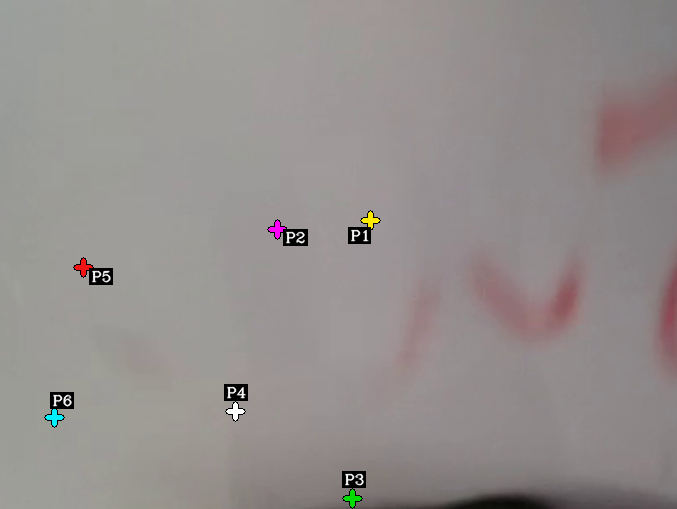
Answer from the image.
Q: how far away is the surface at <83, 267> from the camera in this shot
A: ~2.7 inches.
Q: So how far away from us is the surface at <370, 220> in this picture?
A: ~2.5 inches.
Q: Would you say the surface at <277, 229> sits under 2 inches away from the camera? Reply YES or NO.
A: NO.
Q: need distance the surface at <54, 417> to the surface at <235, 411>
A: ~0.7 inches.
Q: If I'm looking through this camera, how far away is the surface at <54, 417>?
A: ~3.2 inches.
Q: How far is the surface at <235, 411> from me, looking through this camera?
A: ~3.1 inches.
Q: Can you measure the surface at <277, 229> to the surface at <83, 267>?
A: ~0.6 inches.
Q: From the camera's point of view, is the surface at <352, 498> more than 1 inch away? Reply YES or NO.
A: YES.
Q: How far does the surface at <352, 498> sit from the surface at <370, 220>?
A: ~1.5 inches.
